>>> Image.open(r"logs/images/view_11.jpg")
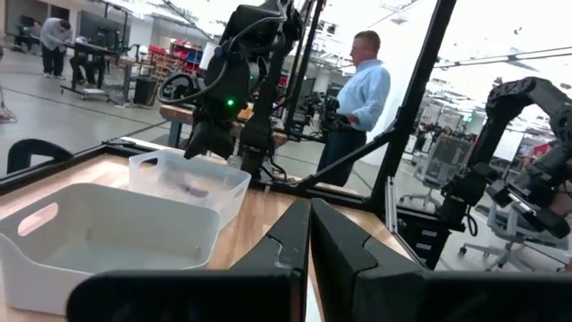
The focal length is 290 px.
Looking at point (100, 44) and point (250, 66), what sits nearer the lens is point (250, 66).
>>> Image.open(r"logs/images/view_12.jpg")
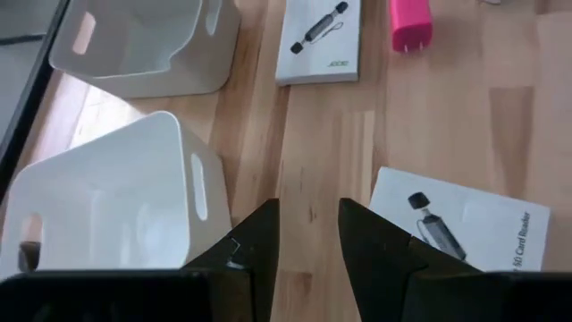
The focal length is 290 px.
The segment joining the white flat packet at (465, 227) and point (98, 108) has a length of 449mm.
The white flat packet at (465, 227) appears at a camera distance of 216mm.
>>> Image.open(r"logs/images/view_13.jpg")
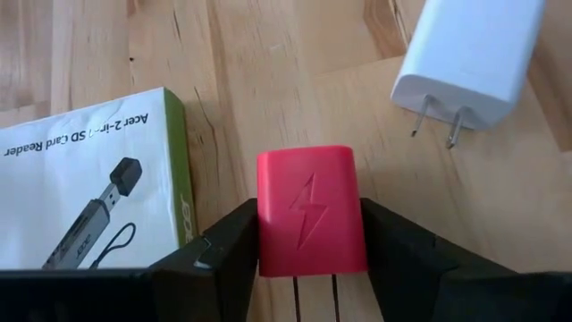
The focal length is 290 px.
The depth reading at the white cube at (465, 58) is 95mm.
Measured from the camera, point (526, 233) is 107mm away.
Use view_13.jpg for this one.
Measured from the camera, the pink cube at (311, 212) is 87mm away.
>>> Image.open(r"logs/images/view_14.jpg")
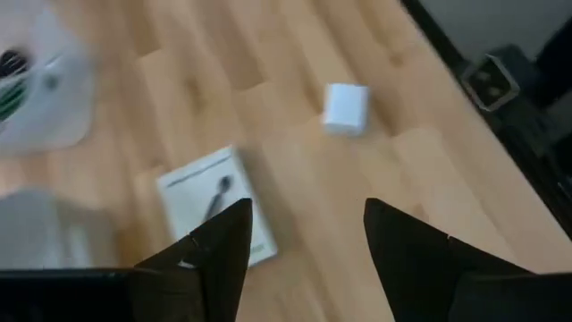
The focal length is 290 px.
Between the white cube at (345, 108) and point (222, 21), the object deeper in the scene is point (222, 21).
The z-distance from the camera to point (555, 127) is 282mm.
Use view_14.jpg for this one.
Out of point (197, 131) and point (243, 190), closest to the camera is point (243, 190).
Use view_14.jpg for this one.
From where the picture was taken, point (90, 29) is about 386mm away.
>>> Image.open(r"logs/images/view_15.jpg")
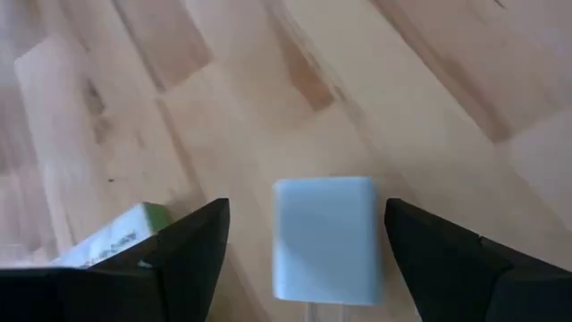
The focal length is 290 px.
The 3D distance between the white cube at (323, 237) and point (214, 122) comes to 88mm.
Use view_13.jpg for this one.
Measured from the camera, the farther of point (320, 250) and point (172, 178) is point (172, 178).
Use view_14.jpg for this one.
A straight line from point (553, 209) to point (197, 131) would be 362mm long.
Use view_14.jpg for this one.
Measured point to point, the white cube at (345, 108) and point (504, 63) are 160mm apart.
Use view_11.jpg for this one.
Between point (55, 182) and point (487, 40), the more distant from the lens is point (487, 40).
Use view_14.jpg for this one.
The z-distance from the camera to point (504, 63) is 275mm.
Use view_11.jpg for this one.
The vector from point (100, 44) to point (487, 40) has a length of 5375mm.
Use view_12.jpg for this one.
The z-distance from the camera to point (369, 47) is 298mm.
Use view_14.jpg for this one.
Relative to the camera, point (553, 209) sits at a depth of 266mm.
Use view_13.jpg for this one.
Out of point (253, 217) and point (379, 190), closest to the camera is point (253, 217).
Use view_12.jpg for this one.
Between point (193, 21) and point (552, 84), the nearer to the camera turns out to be point (552, 84).
